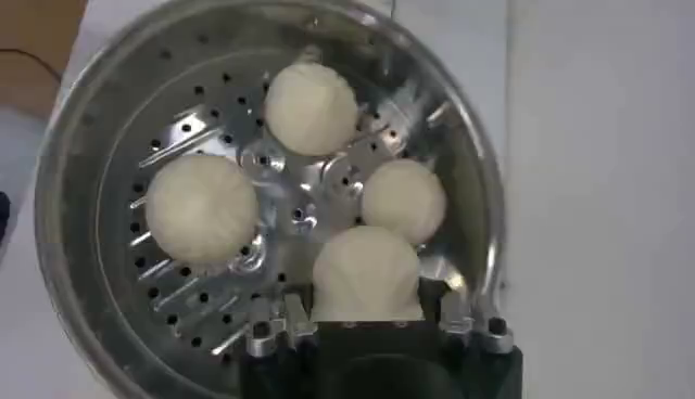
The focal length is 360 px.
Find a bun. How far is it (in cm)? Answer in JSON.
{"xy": [403, 200], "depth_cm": 27.8}
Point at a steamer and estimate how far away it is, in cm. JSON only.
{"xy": [75, 163], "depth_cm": 20.1}
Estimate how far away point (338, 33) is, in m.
0.27
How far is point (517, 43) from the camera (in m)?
0.61
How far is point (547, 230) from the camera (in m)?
0.49
